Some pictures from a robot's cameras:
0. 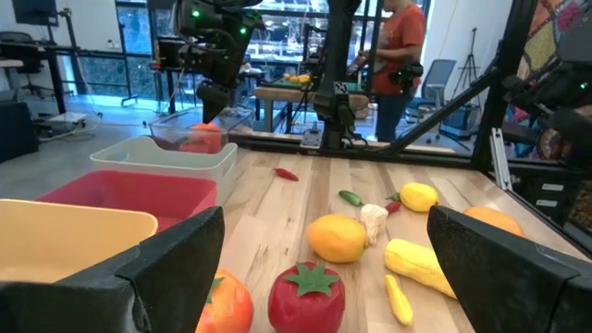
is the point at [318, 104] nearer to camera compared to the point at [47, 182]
Yes

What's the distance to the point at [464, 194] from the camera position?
0.59 m

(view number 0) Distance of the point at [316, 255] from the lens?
0.38 m

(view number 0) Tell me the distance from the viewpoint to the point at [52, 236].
0.31 m

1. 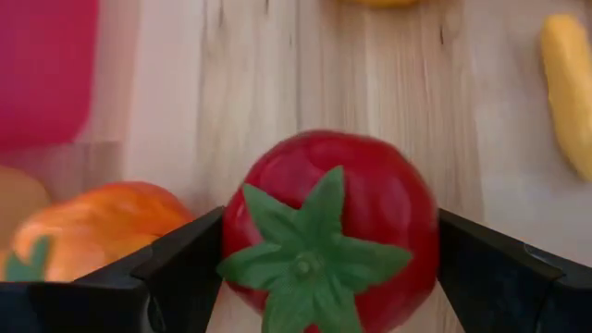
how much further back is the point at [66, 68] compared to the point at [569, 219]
0.07 m

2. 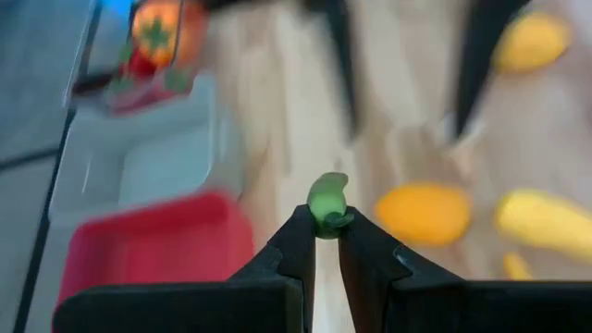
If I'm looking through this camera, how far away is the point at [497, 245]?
0.26 m

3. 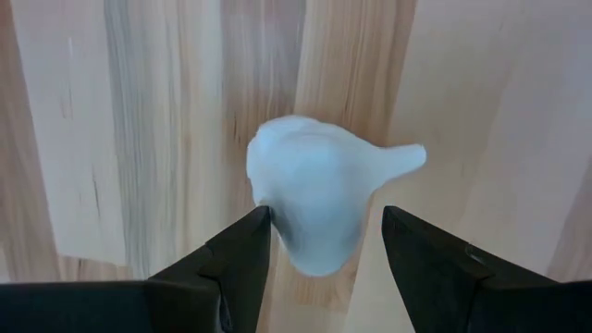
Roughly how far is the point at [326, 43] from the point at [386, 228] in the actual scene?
0.08 m

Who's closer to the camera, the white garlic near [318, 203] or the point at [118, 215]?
The white garlic near [318, 203]

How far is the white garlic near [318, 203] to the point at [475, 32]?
0.10 m

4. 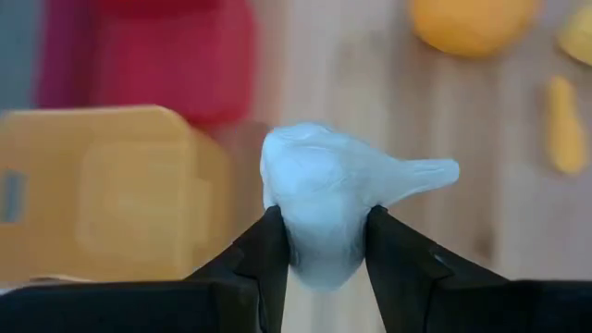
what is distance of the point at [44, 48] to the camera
0.26 m

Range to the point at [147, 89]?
0.30 m

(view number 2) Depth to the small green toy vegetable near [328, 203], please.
0.10 m

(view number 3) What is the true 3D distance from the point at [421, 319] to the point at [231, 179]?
0.10 m

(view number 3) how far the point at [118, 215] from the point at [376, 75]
0.15 m

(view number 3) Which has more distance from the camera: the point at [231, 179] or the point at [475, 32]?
The point at [231, 179]

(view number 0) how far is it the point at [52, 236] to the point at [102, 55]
4.97 m

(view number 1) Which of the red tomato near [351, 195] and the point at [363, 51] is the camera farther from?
The point at [363, 51]

